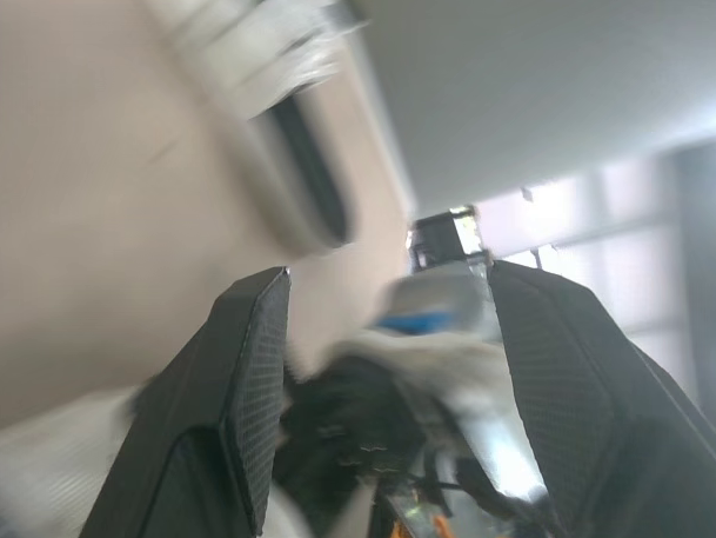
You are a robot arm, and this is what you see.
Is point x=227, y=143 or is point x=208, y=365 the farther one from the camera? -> My answer is point x=227, y=143.
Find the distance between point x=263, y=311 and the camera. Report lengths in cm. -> 8.0 cm.
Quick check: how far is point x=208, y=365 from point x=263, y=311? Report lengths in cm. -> They're about 1.6 cm apart.
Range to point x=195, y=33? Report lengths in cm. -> Approximately 25.6 cm.
